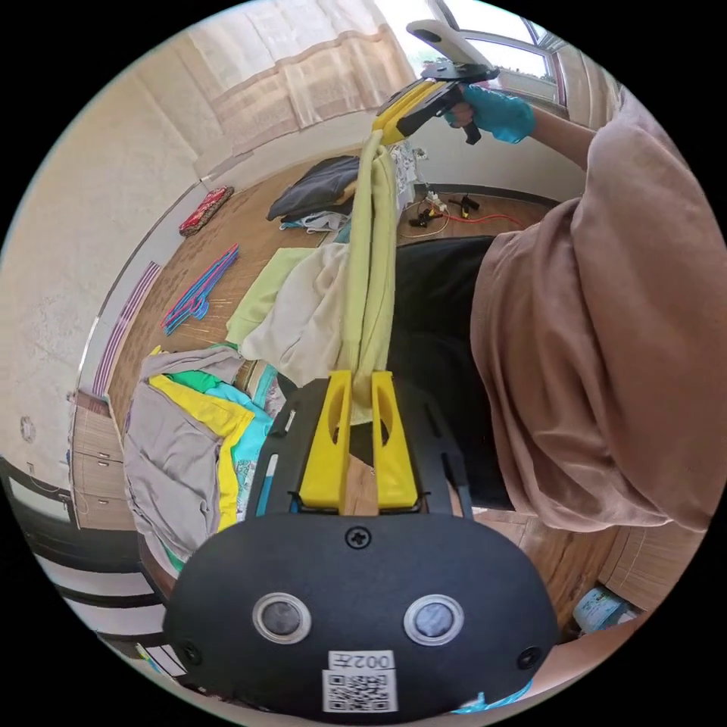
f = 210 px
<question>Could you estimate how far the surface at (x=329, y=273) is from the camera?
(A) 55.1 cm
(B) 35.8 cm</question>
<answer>(B) 35.8 cm</answer>
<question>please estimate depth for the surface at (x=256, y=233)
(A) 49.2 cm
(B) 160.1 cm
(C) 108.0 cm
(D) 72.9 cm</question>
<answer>(D) 72.9 cm</answer>
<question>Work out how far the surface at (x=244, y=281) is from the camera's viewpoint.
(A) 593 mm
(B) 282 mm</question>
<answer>(A) 593 mm</answer>
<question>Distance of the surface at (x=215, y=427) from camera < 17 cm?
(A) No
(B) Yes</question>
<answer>(A) No</answer>
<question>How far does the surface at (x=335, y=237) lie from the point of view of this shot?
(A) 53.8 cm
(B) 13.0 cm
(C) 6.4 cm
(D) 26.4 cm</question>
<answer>(A) 53.8 cm</answer>
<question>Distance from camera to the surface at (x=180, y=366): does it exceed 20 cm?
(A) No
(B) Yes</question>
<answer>(B) Yes</answer>
